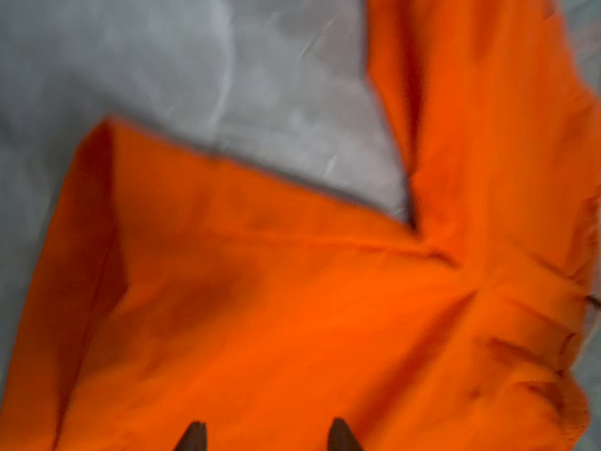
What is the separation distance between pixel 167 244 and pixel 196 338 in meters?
0.037

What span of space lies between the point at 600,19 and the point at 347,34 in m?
0.433

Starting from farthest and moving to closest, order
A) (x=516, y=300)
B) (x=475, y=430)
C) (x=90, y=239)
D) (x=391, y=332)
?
(x=516, y=300) → (x=475, y=430) → (x=391, y=332) → (x=90, y=239)

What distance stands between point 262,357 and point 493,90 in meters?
0.220

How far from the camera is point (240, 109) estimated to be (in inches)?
5.87

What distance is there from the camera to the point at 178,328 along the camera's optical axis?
12.5 cm

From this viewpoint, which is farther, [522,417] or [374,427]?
[522,417]

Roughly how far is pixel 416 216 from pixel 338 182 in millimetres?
61

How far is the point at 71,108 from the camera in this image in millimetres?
110

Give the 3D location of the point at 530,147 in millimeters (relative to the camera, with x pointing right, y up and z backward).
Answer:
(193, 60, -306)

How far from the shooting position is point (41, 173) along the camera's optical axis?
0.104 metres

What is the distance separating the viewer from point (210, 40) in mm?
141

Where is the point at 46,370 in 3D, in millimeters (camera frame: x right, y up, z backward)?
(-87, -46, -102)

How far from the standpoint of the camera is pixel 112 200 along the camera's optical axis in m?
0.115

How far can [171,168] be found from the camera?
0.408ft

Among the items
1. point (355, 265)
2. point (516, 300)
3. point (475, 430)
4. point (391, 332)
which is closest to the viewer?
point (355, 265)

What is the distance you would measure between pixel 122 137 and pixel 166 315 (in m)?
0.064

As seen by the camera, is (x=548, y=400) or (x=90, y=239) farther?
(x=548, y=400)

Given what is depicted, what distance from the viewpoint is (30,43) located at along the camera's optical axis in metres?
0.103

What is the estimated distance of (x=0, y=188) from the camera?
9.7cm

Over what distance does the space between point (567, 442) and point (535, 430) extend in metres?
0.054

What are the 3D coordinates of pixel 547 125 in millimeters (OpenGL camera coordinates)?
(220, 83, -328)

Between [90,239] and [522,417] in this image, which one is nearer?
[90,239]
